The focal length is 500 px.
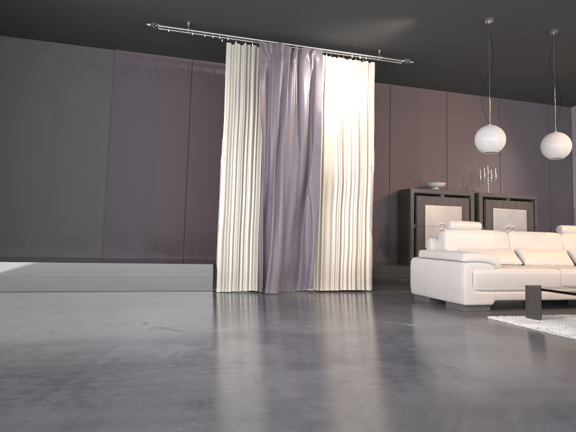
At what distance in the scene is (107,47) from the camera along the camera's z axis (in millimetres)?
6432

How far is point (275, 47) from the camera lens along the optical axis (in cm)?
574

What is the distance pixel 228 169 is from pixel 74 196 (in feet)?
6.90

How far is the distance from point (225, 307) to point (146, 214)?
8.37 ft

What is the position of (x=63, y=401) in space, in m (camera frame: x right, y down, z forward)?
(-0.83, 0.78, 1.84)

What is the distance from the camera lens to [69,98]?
631 cm

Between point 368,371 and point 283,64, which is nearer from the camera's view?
point 368,371

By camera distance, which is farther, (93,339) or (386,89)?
(386,89)

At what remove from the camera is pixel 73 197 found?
6.23m

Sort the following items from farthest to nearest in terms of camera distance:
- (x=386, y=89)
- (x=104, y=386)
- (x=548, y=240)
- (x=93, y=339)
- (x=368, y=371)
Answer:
(x=386, y=89) → (x=548, y=240) → (x=93, y=339) → (x=368, y=371) → (x=104, y=386)

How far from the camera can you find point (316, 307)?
4.49 metres

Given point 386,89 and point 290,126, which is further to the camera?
point 386,89

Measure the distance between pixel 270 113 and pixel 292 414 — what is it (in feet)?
13.9

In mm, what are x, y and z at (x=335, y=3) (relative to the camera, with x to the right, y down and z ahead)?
(482, -1906, 5057)

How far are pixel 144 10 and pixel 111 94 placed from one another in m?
1.51

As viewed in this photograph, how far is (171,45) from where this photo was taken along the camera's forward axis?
20.7ft

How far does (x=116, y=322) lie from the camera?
351 centimetres

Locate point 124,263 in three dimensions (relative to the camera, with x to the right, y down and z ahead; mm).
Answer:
(-1763, 779, 5376)

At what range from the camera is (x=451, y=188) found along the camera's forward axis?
25.6ft

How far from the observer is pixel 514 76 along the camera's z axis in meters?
7.13

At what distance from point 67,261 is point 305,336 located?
3357 millimetres

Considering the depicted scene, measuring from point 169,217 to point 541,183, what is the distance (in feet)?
19.9

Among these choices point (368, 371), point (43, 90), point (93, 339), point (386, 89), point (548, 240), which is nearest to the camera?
point (368, 371)
